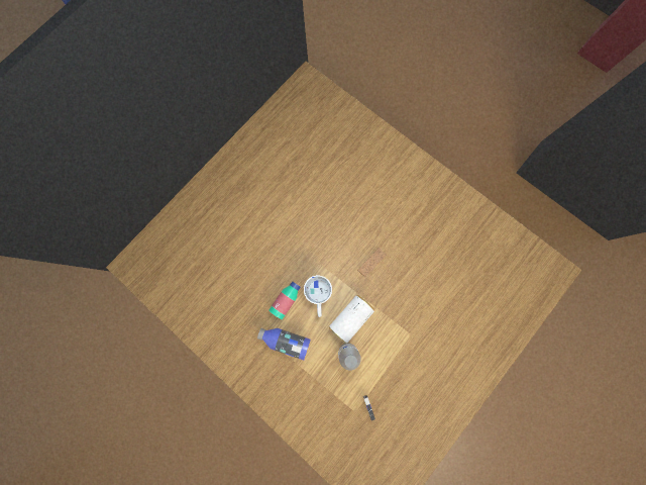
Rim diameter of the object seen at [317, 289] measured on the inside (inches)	2.8
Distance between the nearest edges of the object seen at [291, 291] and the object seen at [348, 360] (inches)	6.9
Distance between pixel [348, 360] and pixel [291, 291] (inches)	9.6
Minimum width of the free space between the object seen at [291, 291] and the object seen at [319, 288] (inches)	0.6
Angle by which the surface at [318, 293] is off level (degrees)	1
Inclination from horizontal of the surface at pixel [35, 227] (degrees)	90
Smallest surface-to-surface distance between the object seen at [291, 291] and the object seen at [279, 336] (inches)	1.0
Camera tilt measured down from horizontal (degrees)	80
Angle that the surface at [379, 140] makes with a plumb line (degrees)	90
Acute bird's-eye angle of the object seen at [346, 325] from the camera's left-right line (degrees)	48
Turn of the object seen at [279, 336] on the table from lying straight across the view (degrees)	18
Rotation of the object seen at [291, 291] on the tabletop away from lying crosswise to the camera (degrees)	56
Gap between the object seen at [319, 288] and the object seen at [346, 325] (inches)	1.4
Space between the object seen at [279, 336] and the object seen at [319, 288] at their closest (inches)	2.6
